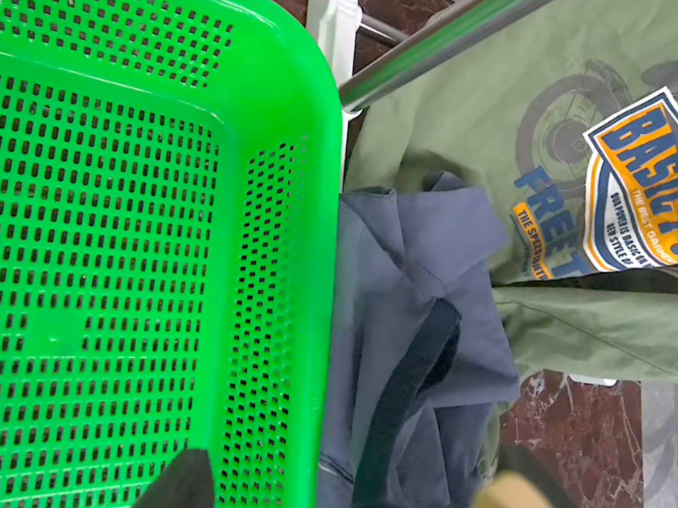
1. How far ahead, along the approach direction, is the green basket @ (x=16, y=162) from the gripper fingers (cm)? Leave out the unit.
19.2
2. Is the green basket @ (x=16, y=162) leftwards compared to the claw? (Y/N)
Y
